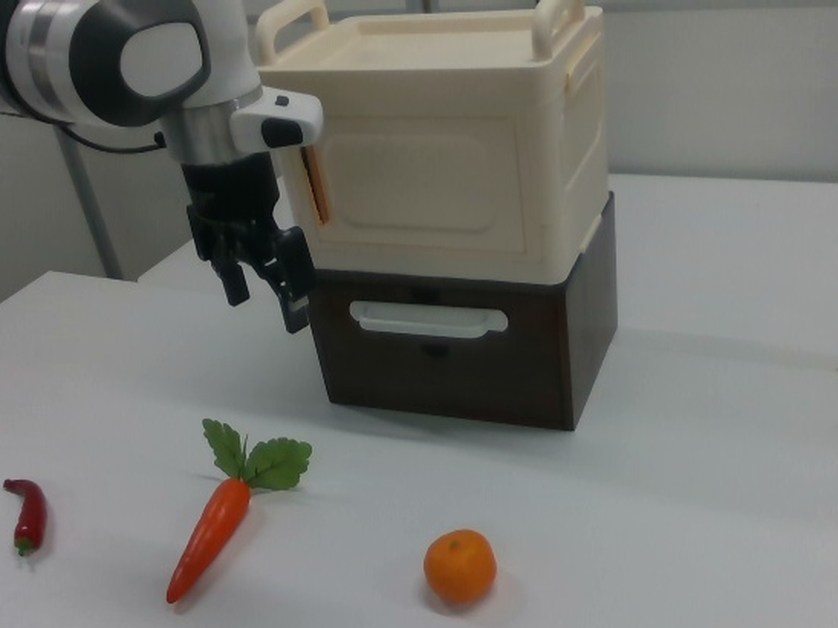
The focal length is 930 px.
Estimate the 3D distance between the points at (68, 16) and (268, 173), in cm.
20.8
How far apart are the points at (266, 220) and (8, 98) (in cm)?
21.7
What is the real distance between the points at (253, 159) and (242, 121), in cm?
4.8
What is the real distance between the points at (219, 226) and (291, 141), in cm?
12.9
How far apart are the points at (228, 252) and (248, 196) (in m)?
0.100
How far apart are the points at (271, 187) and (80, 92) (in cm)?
19.6
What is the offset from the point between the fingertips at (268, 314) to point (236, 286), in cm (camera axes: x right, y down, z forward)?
-3.4, -2.8, 1.6
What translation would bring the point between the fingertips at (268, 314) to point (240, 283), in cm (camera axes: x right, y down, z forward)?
-3.1, -3.1, 1.9
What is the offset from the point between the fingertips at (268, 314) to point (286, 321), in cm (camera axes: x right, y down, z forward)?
2.5, 0.9, -4.2
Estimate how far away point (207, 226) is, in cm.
87.3
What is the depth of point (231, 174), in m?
0.769
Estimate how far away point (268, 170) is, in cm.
79.5
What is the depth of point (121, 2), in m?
0.638
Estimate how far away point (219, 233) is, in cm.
83.1
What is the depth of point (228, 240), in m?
0.837
